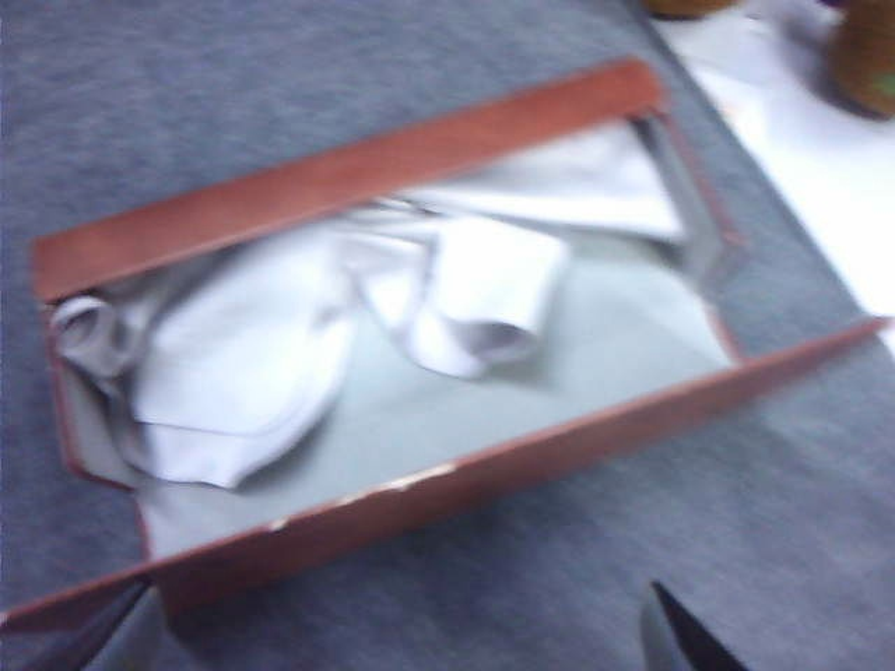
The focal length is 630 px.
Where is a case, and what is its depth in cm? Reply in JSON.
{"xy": [350, 160], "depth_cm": 15.4}
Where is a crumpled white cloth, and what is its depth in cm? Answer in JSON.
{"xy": [291, 336], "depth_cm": 16.0}
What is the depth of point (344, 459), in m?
0.159
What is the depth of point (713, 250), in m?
0.165
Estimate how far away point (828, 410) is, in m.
0.172
